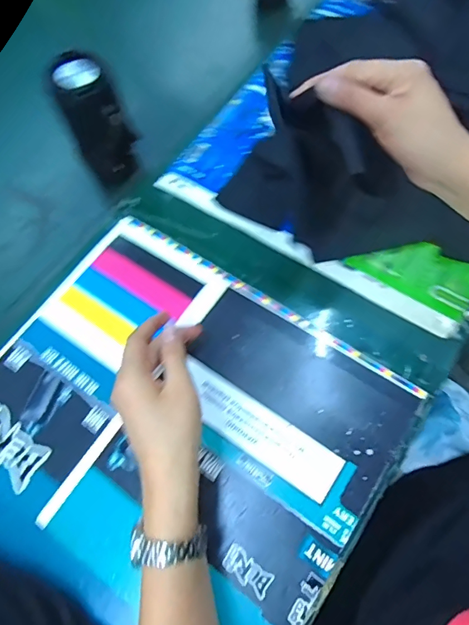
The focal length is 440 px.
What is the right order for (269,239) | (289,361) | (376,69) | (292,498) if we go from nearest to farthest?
(376,69) < (292,498) < (289,361) < (269,239)

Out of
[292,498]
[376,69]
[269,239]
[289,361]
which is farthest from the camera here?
[269,239]

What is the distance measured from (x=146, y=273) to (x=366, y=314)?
23.4 centimetres

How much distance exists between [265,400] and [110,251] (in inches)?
9.27

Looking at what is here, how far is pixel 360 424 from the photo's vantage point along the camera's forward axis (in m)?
0.390

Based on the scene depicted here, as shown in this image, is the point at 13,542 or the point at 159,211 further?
the point at 159,211

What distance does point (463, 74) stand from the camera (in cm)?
47.9

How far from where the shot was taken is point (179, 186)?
1.678 ft

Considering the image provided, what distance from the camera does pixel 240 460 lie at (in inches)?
15.33

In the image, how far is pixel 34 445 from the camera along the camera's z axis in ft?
1.342

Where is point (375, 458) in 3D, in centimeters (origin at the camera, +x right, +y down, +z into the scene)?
(12.3, 12.6, 37.9)

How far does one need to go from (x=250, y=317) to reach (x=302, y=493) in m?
0.171

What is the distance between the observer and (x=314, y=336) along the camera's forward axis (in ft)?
1.417

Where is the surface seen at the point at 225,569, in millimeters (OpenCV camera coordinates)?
(-7, 210, 356)

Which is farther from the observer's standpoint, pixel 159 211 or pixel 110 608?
pixel 159 211

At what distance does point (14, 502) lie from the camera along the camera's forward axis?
0.384m

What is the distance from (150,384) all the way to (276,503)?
6.03 inches

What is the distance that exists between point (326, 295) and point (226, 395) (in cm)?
14.6

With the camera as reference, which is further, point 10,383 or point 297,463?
point 10,383

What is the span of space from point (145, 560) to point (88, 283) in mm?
278

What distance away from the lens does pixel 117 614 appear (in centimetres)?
34.9

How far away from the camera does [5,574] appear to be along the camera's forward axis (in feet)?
1.139

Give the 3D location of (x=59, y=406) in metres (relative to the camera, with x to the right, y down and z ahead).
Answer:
(-0.170, 0.091, 0.422)
